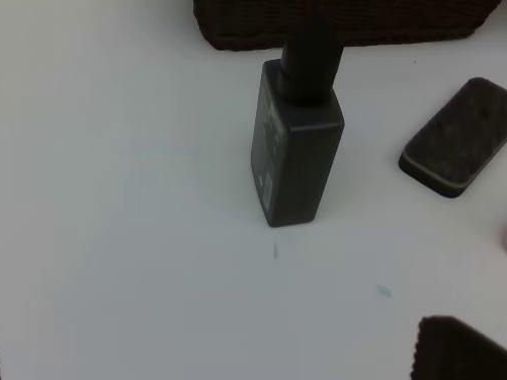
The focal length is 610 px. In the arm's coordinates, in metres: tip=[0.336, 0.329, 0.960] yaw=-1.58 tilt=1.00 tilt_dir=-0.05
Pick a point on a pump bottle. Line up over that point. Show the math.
Pump bottle: pixel (297, 146)
Spot straight below the gripper: below the picture
Gap right in the picture ≈ 0.068 m
Gap up in the picture ≈ 0.170 m
Picture right, in the arm's axes = (cos(yaw), sin(yaw)) = (cos(-1.58), sin(-1.58)) = (-0.009, -1.000)
Picture up, in the arm's axes = (-sin(yaw), cos(yaw)) = (1.000, -0.009)
Move = gap right × picture right + gap up × picture up = 0.068 × (-0.009, -1.000) + 0.170 × (1.000, -0.009) = (0.169, -0.070) m
New position = tip + move = (0.336, 0.329) + (0.169, -0.070) = (0.505, 0.259) m
Length of the move = √(0.169² + (-0.070)²) = 0.183 m
Lined up before moving (within 0.02 m)? 0.183 ≥ 0.02, so no
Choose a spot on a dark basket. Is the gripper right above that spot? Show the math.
Dark basket: pixel (335, 4)
Spot straight below the gripper: below the picture
Gap right in the picture ≈ 0.124 m
Gap up in the picture ≈ 0.338 m
Picture right, in the arm's axes = (cos(yaw), sin(yaw)) = (cos(-1.58), sin(-1.58)) = (-0.009, -1.000)
Picture up, in the arm's axes = (-sin(yaw), cos(yaw)) = (1.000, -0.009)
Move = gap right × picture right + gap up × picture up = 0.124 × (-0.009, -1.000) + 0.338 × (1.000, -0.009) = (0.337, -0.127) m
New position = tip + move = (0.336, 0.329) + (0.337, -0.127) = (0.673, 0.202) m
Length of the move = √(0.337² + (-0.127)²) = 0.360 m
Lined up (within 0.02 m)? 0.360 ≥ 0.02, so no
